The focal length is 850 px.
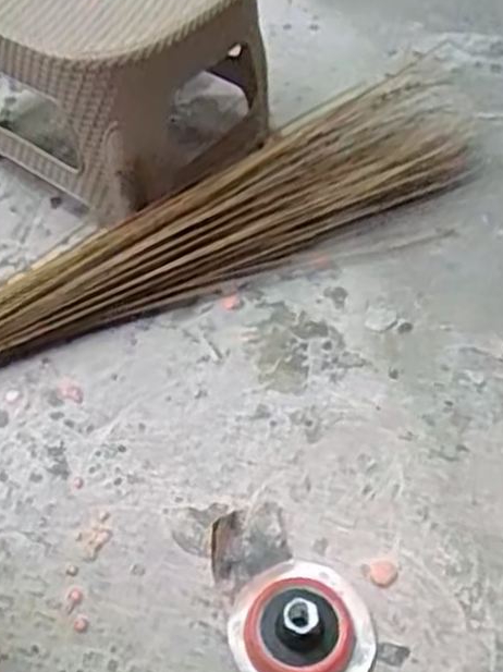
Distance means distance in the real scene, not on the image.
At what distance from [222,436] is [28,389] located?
0.16m

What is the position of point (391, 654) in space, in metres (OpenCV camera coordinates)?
(0.090, 0.205, 0.542)

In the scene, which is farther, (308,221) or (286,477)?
(308,221)

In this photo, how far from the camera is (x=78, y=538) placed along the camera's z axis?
596 mm

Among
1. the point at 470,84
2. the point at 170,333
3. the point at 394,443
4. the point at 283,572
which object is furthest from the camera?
the point at 470,84

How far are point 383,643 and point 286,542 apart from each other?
93 mm

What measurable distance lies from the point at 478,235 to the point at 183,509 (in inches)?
14.88

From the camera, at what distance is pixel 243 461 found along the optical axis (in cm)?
63.4

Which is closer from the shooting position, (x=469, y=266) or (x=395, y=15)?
(x=469, y=266)

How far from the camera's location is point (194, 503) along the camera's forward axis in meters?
0.61

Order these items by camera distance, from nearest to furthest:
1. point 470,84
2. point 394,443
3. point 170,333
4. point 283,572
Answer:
point 283,572 < point 394,443 < point 170,333 < point 470,84

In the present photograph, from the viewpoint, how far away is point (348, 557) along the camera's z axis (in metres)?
0.58

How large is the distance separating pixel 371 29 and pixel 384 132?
0.26 m

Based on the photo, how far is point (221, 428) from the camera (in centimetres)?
65.1

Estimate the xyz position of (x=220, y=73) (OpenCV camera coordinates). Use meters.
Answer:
(-0.032, -0.273, 0.891)

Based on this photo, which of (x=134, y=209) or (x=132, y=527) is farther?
(x=134, y=209)

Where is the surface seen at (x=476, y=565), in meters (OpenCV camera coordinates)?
(0.155, 0.159, 0.581)

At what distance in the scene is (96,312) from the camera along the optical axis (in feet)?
2.37

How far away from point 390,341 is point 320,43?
443 mm

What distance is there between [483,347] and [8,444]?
38.8 cm

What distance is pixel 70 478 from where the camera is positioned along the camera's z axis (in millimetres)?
625

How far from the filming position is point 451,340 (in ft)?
2.31

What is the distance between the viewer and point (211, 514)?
0.60 m
